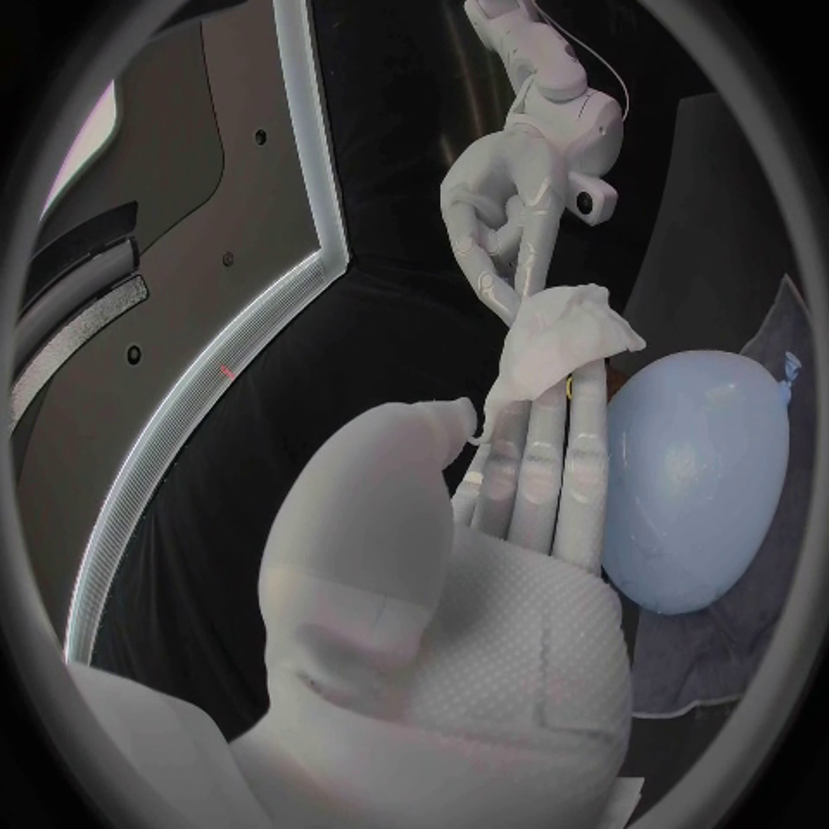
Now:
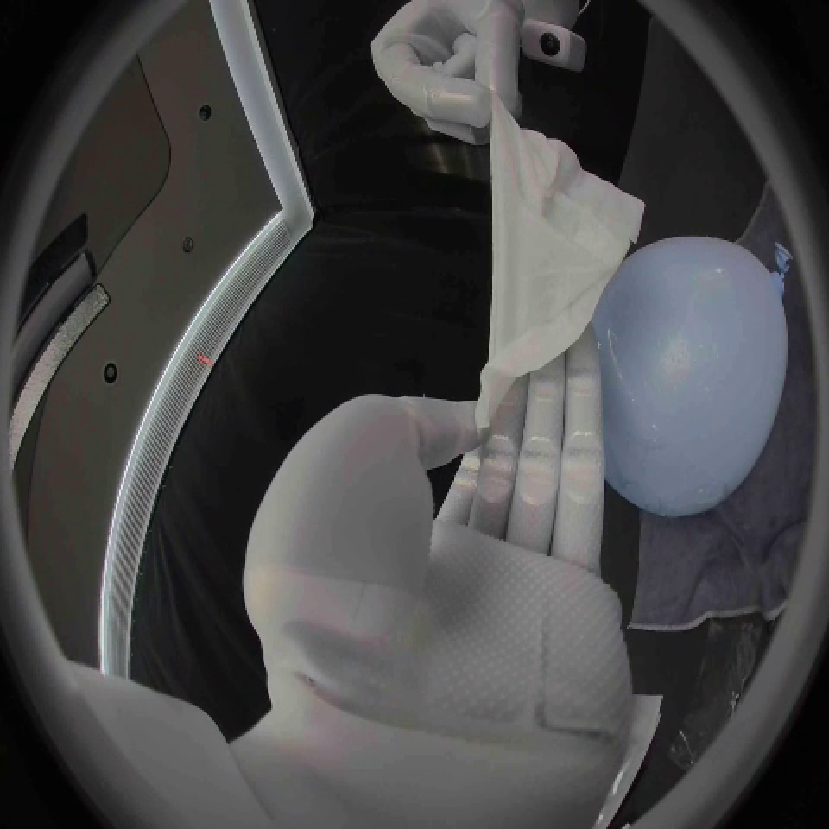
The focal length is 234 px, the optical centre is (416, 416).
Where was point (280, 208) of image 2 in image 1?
[319, 247]
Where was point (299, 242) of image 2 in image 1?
[332, 283]
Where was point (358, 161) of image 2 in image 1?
[396, 218]
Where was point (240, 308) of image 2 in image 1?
[268, 332]
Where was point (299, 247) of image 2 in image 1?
[332, 288]
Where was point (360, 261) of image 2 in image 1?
[387, 315]
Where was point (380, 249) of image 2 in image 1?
[408, 307]
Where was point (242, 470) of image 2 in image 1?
[246, 489]
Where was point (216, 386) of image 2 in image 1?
[234, 399]
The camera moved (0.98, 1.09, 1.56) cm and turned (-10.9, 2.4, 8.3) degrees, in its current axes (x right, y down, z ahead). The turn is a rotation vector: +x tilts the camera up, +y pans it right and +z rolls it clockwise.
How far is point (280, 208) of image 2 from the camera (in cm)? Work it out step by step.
In image 1: (319, 247)
Lens distortion: too large to triangulate
Depth by eye ≈ 103.3 cm
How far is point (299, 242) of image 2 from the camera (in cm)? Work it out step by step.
In image 1: (332, 283)
Lens distortion: too large to triangulate
Depth by eye ≈ 124.2 cm
